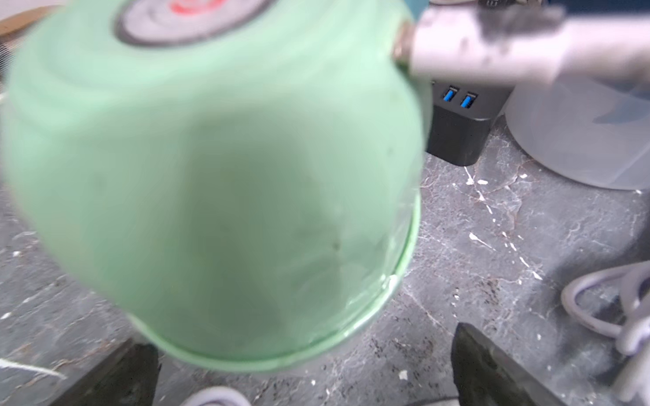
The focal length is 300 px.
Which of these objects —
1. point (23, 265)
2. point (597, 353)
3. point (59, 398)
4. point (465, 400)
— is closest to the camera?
point (59, 398)

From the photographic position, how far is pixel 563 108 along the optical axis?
0.427 ft

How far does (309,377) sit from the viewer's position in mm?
117

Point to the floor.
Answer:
(500, 225)

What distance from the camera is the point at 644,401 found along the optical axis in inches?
4.34

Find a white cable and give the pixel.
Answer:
(522, 47)

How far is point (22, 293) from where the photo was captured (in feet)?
0.454

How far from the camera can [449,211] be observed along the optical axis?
0.153 m

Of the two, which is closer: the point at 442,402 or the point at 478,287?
the point at 442,402

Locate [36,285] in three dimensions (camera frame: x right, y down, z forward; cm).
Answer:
(-14.4, 3.9, 14.0)

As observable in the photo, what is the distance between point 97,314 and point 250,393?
8.0 centimetres

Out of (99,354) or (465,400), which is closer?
(465,400)

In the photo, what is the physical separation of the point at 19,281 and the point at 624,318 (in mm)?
268

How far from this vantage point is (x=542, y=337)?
0.399 feet

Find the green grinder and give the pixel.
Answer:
(202,180)

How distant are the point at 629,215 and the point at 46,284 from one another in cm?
28.0

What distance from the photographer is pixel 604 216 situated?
148 mm

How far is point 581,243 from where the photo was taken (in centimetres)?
14.1

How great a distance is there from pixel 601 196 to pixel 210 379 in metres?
0.195

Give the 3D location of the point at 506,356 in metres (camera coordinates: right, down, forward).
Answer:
(0.047, 0.038, 0.085)
